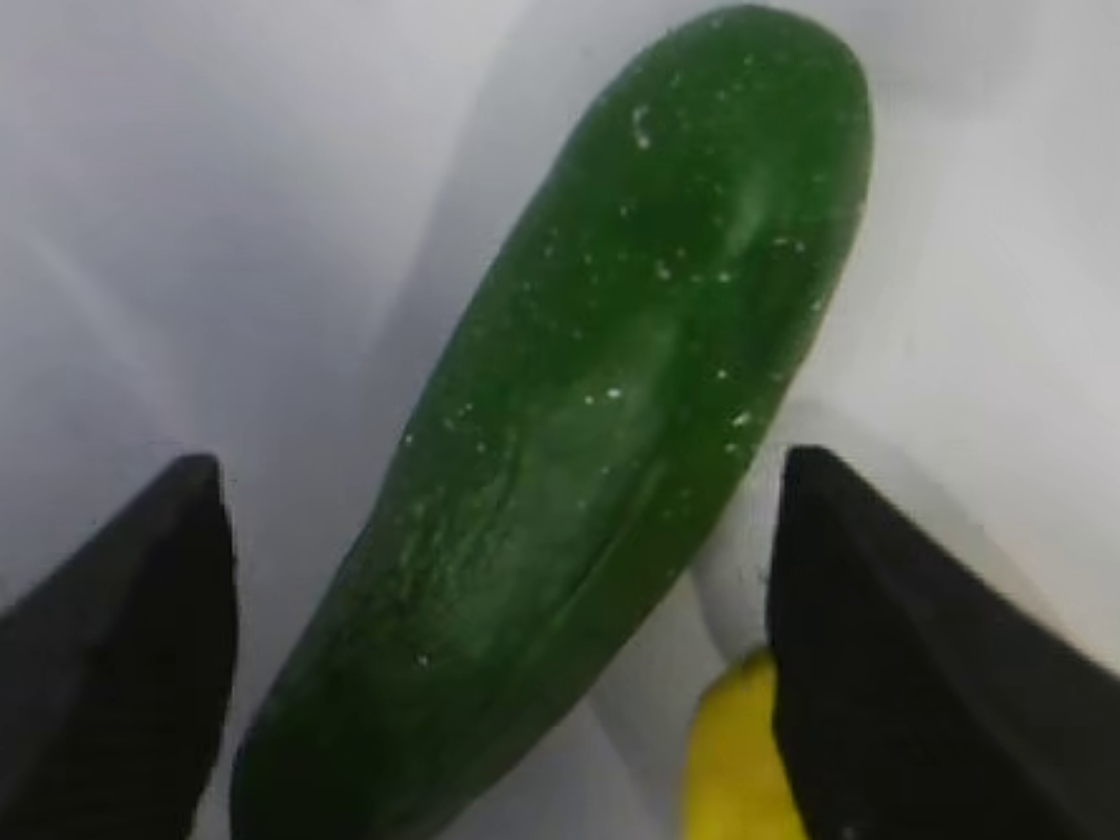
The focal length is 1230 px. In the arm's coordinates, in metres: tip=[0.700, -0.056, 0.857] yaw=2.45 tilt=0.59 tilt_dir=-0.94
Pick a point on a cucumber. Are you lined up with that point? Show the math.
Cucumber: at (573, 450)
Where the gripper would land: (619, 436)
Gap right in the picture ≈ -0.006 m
Gap up in the picture ≈ -0.002 m
Picture right, in the arm's axes = (cos(yaw), sin(yaw)) = (cos(2.45), sin(2.45)) = (-0.770, 0.638)
Picture up, in the arm's axes = (-sin(yaw), cos(yaw)) = (-0.638, -0.770)
Move = gap right · picture right + gap up · picture up = -0.006 · (-0.770, 0.638) + (-0.002) · (-0.638, -0.770) = (0.006, -0.002) m
Target = tip + move = (0.700, -0.056) + (0.006, -0.002) = (0.706, -0.058) m
Length of the move = √(0.006² + (-0.002)²) = 0.006 m
Lined up (within 0.02 m)? 0.006 < 0.02, so yes
